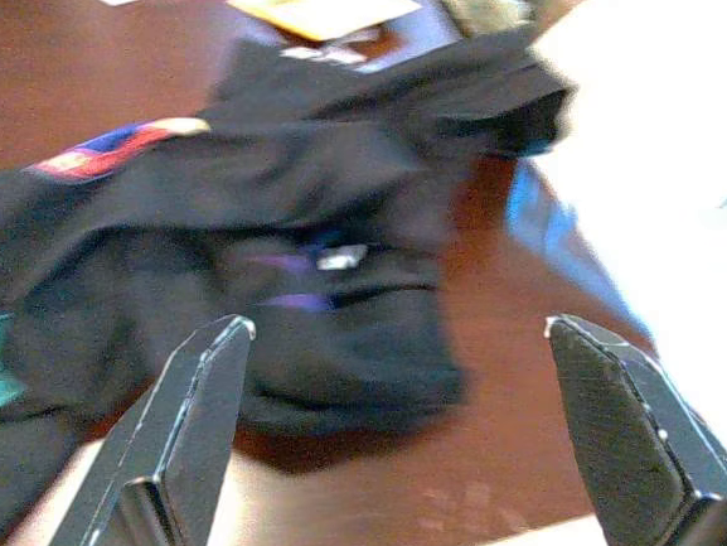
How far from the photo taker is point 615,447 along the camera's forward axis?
0.270 ft

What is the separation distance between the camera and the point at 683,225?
397 mm

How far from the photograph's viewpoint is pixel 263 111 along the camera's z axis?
0.376 m

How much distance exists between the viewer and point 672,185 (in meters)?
0.415

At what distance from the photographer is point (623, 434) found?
8.0 centimetres

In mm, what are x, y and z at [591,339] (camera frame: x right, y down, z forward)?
(42, 12, 94)

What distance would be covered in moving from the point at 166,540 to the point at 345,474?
162 mm

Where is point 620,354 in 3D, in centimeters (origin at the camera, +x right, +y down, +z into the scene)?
(4.3, 1.4, 8.7)

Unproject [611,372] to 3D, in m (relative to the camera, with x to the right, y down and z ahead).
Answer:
(0.041, 0.016, 0.085)

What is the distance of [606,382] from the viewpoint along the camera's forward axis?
0.086 m

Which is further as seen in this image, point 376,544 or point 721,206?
point 721,206

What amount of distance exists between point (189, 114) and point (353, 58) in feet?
0.539

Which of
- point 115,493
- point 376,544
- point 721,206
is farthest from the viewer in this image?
point 721,206

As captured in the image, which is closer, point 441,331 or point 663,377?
point 663,377

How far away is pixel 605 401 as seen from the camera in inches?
3.39

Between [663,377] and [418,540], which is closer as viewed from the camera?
[663,377]

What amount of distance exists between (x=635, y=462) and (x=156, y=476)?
68 millimetres

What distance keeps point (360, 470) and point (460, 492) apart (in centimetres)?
4.5

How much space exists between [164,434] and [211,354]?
0.019 meters

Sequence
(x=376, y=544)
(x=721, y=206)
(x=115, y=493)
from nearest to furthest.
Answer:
(x=115, y=493) < (x=376, y=544) < (x=721, y=206)

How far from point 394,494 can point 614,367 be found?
160 mm

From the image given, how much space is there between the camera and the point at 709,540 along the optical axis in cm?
6.6

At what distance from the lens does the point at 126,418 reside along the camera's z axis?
76 millimetres
